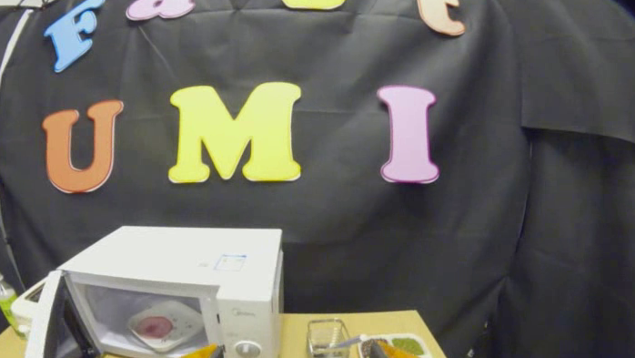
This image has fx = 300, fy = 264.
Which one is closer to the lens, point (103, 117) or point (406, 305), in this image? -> Point (103, 117)
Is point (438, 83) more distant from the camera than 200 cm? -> No
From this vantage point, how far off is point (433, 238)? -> 79.4 cm
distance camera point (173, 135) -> 72.4 cm
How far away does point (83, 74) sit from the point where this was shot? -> 61.9 cm
